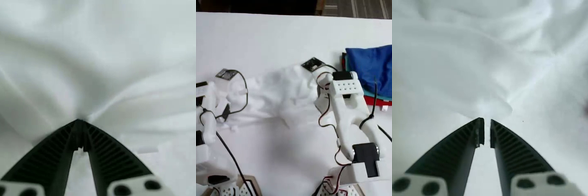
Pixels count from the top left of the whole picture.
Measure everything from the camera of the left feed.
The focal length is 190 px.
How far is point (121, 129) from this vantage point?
0.507 ft

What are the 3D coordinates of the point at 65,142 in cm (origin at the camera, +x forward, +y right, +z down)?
(12.3, -2.1, 2.9)

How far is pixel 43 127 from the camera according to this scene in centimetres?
14.5

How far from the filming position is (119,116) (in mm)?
152

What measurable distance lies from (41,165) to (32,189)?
18mm

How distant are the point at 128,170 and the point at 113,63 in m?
0.072

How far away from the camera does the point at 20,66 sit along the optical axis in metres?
0.131

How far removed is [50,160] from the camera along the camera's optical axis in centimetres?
10.6

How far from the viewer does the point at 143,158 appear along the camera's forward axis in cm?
14.4

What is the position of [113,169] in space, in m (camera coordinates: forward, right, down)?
(0.101, 0.008, 0.038)

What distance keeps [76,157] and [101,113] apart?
4.1 centimetres

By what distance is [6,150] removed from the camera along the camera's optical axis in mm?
123

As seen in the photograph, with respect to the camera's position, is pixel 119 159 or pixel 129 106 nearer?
pixel 119 159

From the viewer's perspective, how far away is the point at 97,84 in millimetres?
142

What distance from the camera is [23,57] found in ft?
0.425

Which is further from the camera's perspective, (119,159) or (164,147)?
(164,147)

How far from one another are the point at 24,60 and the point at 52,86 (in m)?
0.026

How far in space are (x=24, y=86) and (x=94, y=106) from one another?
2.13 inches

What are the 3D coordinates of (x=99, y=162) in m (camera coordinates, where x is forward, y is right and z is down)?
(0.106, 0.001, 0.036)
